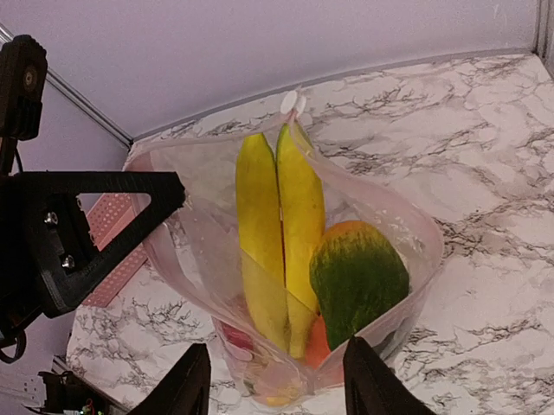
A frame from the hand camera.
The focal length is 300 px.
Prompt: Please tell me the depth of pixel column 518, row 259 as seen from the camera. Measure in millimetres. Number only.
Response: 285

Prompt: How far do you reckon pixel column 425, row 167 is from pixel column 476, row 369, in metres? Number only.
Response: 0.293

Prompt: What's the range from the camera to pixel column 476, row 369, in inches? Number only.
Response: 10.0

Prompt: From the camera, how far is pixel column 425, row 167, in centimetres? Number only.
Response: 40.7

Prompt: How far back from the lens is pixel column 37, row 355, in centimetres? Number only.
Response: 57.5

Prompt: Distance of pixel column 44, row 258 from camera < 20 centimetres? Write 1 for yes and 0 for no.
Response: 1

